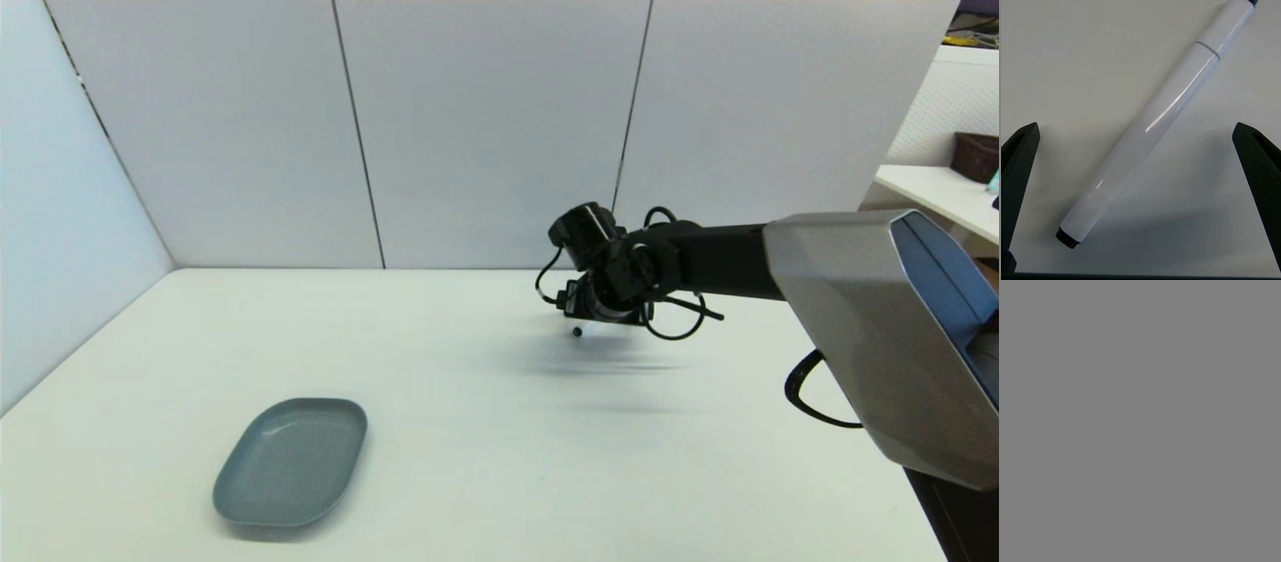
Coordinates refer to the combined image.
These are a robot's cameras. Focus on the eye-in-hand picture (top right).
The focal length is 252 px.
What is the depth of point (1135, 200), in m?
0.128
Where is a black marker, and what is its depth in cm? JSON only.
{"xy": [1158, 120], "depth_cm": 12.4}
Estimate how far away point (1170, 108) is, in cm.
12.4
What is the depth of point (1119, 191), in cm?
12.4
